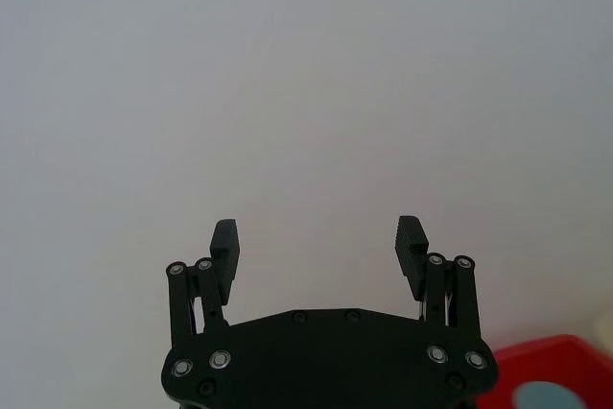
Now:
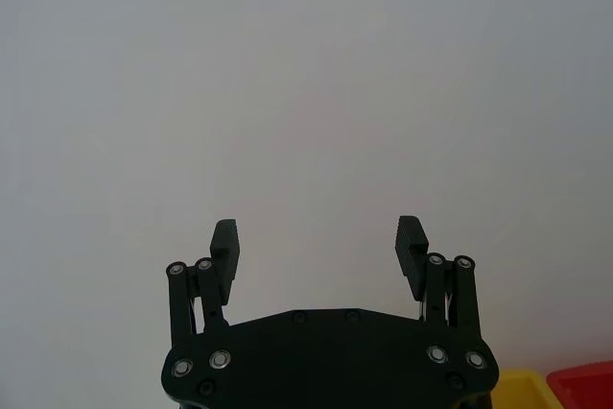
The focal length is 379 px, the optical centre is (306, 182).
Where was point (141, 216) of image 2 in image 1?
out of view
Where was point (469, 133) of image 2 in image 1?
[337, 149]
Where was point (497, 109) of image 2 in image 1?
[362, 126]
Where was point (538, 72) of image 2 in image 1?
[398, 91]
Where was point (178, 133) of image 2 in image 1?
[14, 145]
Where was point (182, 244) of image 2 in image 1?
[23, 272]
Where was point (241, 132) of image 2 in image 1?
[92, 145]
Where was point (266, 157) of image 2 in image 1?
[123, 172]
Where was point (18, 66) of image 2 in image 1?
out of view
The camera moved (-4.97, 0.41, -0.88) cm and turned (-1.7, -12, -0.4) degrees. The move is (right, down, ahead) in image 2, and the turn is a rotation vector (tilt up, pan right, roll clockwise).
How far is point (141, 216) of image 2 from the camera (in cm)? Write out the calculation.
Match in image 1: out of view, so can't triangulate
Depth by eye ≈ 38.0 cm
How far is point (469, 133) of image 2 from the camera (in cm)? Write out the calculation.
Match in image 1: (337, 149)
Lens distortion: small
Corrected for the turn = (337, 149) rotated by (1.7, 12, 0.4) degrees = (420, 137)
Shift in x = 420 − 469 = -49 px
Pixels from centre = 420 − 306 = 114 px
Depth = (focal length × move right − pixels from centre × move ahead) / shift = (379 × (-4.97) − 114 × (-0.88)) / (-49) = (-1883.63 − (-100.32)) / (-49) = -1783.31 / (-49) = 36.4 cm
